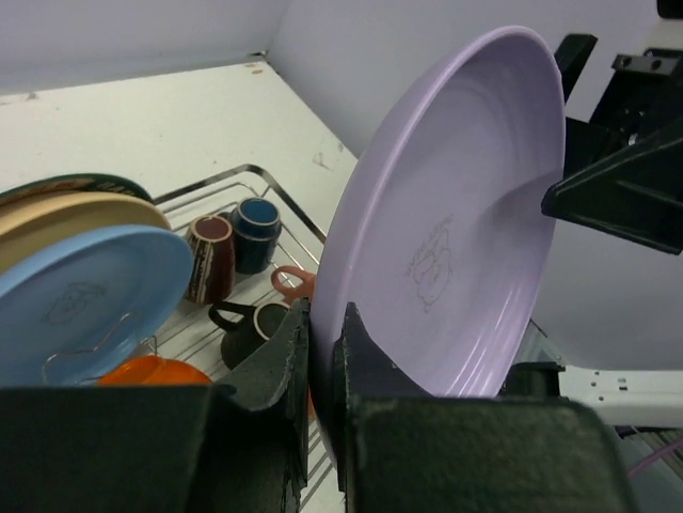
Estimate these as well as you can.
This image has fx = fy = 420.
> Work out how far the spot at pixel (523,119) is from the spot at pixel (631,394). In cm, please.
Approximately 42.2cm.
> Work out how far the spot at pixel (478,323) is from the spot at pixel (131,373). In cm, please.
Approximately 28.0cm.
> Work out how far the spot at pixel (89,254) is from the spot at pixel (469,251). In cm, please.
Approximately 26.1cm.
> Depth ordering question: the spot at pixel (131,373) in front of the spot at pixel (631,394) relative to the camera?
yep
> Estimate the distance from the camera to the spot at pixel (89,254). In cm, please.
About 29.6cm from the camera.
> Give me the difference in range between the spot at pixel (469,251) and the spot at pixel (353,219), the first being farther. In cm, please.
Roughly 10.7cm.
